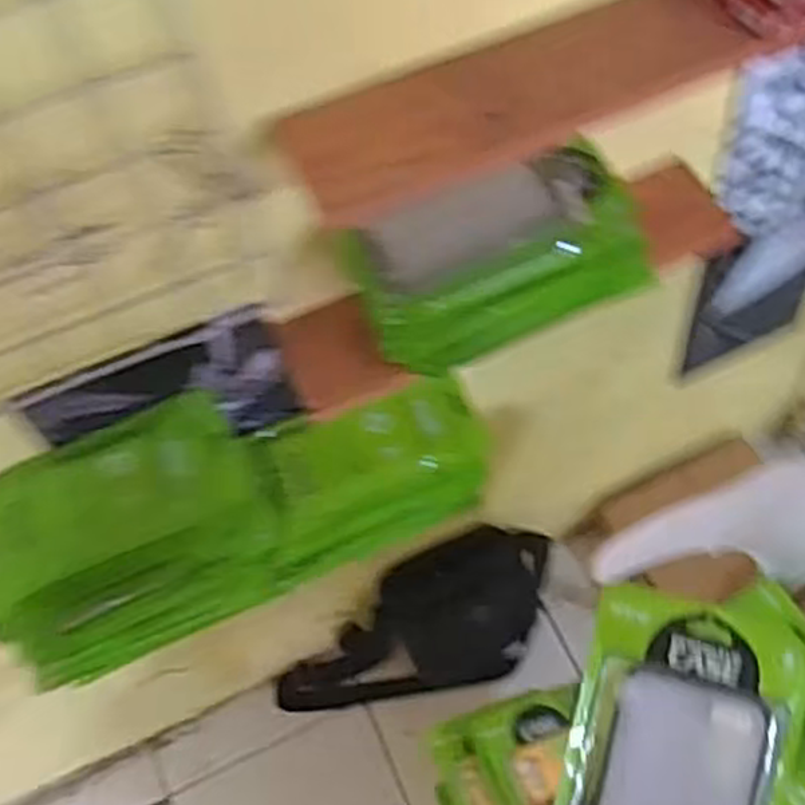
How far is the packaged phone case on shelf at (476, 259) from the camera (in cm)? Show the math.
Edges: (366, 313), (632, 201)
Real size: about 21.8 cm
Size in pixels = sqrt((632 - 366)^2 + (313 - 201)^2) = 289 px
Focal length: about 970 px
Depth = focal length * real size / size in pixels = 970 * 21.8 / 289 = 73.2 cm
